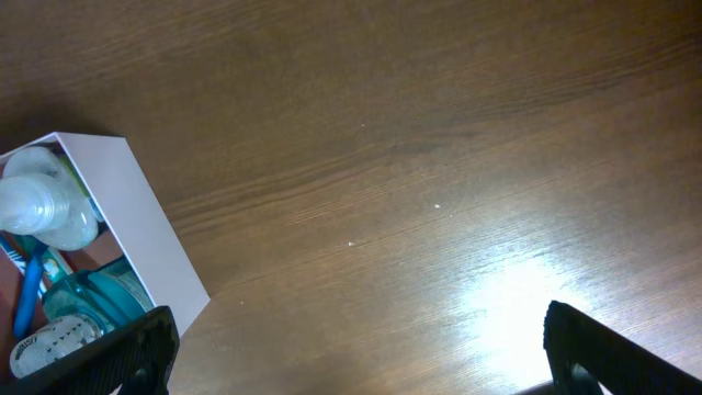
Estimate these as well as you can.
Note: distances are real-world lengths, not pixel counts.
(1) What is the distance between pixel <242, 323> and pixel <213, 228>, measured point to point? Answer in a sentence.
Solution: That's roughly 108 mm.
(2) Which of pixel <296, 38> and pixel <608, 371> is the camera farther from? Answer in a sentence.
Solution: The farther one is pixel <296, 38>.
(3) Can you tell how far pixel <287, 24> is from the camera? Tell me briefly.
Solution: About 353 mm.
(4) i need the depth for pixel <647, 41>
Tell me briefly.
Solution: Roughly 376 mm from the viewpoint.
(5) How far is pixel <82, 162> from where the picture was taken? Tell me briefly.
Solution: Around 273 mm.
(6) From this vantage point, how far off is pixel <242, 323>? Answer in a sentence.
Solution: It's 387 mm away.
(7) Checking: how far is pixel <213, 228> from my camera right now? Tell me briefly.
Solution: Looks like 372 mm.
